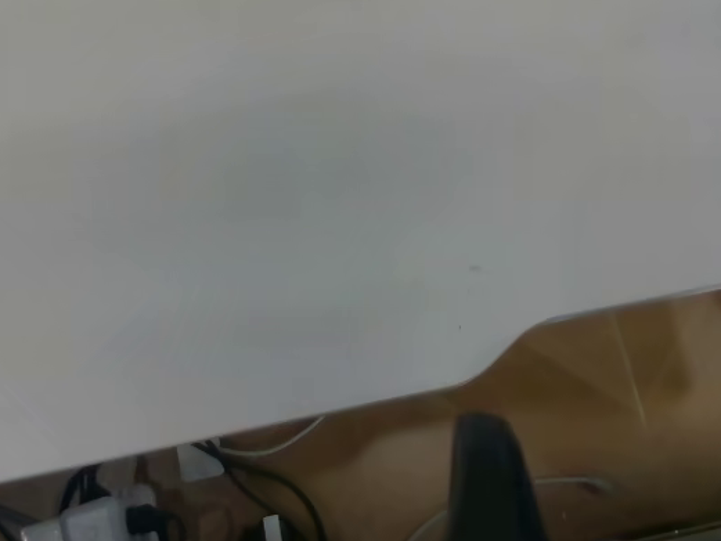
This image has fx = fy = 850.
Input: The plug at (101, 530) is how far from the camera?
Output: The camera is 98.0 centimeters from the plug at (101, 530).
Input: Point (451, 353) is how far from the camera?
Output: The camera is 43.3 centimeters from point (451, 353).
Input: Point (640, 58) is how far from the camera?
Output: The camera is 47.8 centimeters from point (640, 58).
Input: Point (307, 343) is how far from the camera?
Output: The camera is 43.2 centimeters from point (307, 343).
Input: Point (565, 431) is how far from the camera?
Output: The camera is 115.0 centimeters from point (565, 431).
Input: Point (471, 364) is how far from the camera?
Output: The camera is 43.2 centimeters from point (471, 364).
